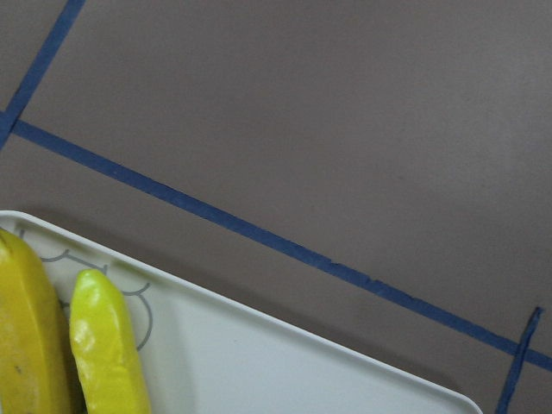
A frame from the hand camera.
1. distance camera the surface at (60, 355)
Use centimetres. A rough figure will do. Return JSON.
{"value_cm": 23}
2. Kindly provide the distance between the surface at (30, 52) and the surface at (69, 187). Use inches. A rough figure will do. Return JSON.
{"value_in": 4}
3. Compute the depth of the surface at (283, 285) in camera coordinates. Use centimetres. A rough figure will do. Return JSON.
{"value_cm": 28}
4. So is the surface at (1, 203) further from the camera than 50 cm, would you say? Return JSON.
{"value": false}
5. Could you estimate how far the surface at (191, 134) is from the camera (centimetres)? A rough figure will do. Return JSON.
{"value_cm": 27}
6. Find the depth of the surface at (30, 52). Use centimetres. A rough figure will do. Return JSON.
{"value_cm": 26}
